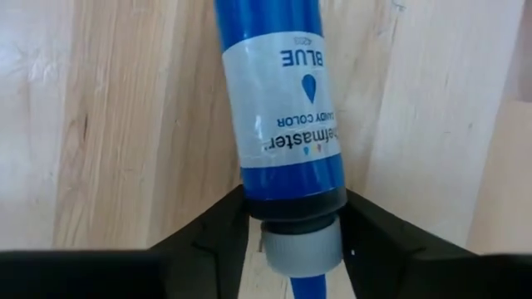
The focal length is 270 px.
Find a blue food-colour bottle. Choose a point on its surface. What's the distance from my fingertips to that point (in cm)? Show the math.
Where the fingertips would meet: pixel (292, 197), depth ≈ 10.9 cm
Blue food-colour bottle: pixel (272, 40), depth ≈ 7.6 cm
Ahead = object depth − fingertip depth = 7.6 − 10.9 = -3.3 cm
Right of the fingertips ≈ -0.9 cm
Down from the fingertips ≈ -5.0 cm
Total distance = √(ahead² + right² + down²) = √((-3.3)² + (-0.9)² + (-5.0)²) = 6.1 cm
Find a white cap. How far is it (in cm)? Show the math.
Position in the image: (303, 256)
Opposite edges: (267, 257), (341, 243)
Size in pixels = √((341 − 267)² + (257 − 243)²) = 75 px
Actual size ≈ 2.4 cm
Distance = focal length × actual size ÷ size in pixels = 270 × 2.4 ÷ 75 = 8.6 cm
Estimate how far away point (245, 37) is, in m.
0.078
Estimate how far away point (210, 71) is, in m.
0.111
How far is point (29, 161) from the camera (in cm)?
12.1
